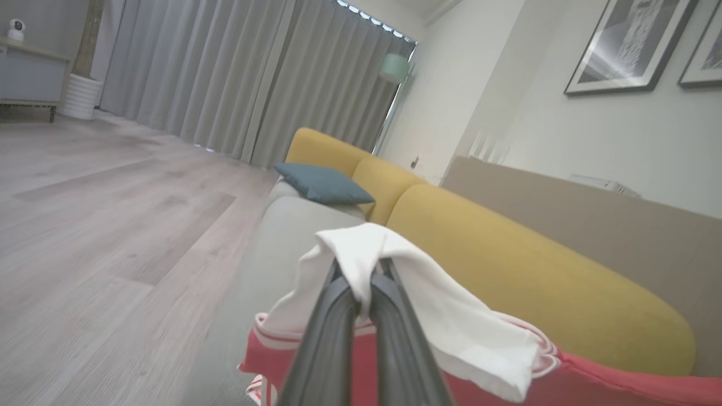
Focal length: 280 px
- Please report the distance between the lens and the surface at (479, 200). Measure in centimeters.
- Roughly 137.7 centimeters from the viewpoint.
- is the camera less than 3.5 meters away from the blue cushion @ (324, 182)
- Yes.
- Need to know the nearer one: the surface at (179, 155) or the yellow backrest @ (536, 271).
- The yellow backrest @ (536, 271) is the nearer one.
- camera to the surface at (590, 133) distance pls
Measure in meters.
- About 1.212 meters.
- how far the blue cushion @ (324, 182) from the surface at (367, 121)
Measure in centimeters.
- Straight line: 217.8 centimeters.
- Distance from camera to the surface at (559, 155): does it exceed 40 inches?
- Yes.
